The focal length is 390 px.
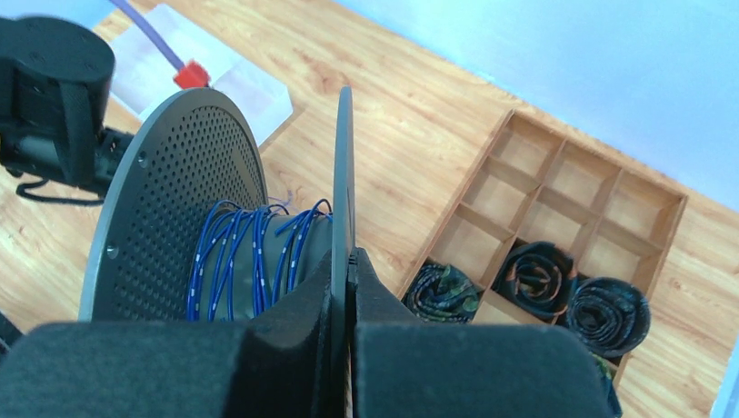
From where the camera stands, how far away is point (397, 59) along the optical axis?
0.665m

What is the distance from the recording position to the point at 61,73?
0.235 metres

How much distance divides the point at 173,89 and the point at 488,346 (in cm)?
72.9

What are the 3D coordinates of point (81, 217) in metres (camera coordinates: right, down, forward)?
(-0.423, 0.013, 0.563)

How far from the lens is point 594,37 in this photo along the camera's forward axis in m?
0.489

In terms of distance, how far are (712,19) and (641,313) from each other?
1.055ft

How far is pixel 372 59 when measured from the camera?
0.665 m

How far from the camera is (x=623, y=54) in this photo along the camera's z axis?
1.594ft

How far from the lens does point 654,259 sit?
505 millimetres

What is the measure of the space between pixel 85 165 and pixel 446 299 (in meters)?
0.374

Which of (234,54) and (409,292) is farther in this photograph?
(234,54)

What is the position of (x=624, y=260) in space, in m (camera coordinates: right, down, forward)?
(0.348, 0.070, 0.536)

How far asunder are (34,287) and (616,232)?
79.2 centimetres

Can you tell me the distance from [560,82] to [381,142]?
10.91 inches

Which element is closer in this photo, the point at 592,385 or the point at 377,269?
the point at 592,385

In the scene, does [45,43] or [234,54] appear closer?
[45,43]

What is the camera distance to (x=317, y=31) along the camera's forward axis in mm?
689

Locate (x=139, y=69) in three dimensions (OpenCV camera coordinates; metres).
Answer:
(-0.395, -0.240, 0.658)

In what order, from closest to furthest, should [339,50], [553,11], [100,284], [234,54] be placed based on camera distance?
1. [100,284]
2. [553,11]
3. [234,54]
4. [339,50]

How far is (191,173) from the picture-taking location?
0.486 ft

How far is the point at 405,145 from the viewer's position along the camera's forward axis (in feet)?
1.986

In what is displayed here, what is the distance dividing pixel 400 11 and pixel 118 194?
644 millimetres

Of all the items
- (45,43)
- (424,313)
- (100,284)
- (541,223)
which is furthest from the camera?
(541,223)
